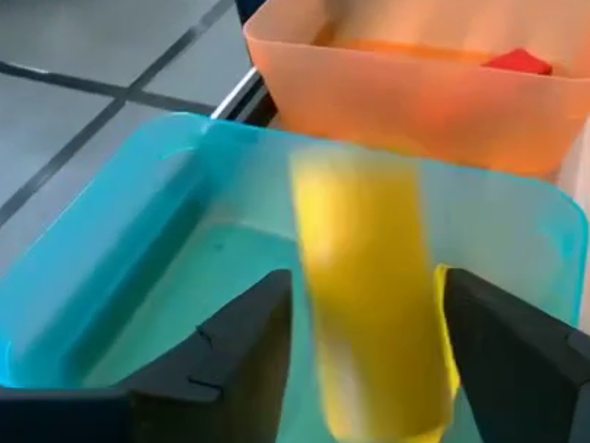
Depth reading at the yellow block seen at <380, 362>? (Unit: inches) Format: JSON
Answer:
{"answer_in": 4.0}
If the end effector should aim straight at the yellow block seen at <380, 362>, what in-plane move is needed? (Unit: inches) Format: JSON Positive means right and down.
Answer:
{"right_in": 0.0, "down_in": 0.4}
